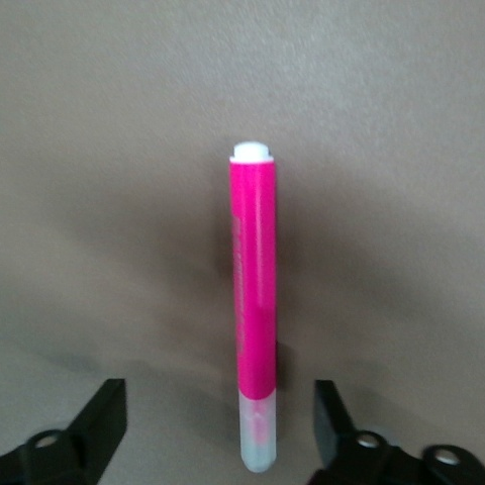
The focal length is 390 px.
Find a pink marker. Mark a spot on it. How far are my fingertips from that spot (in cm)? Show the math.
Where the fingertips would meet: at (220, 394), depth ≈ 16.4 cm
Pink marker: at (252, 161), depth ≈ 12.6 cm
Forward = object depth − fingertip depth = 12.6 − 16.4 = -3.8 cm
Right of the fingertips ≈ 1.3 cm
Down from the fingertips ≈ -9.0 cm
Straight-line distance = √(forward² + right² + down²) = √((-3.8)² + 1.3² + (-9.0)²) = 9.9 cm
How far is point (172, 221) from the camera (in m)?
0.152
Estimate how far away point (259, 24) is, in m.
0.131
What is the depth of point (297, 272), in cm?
15.3
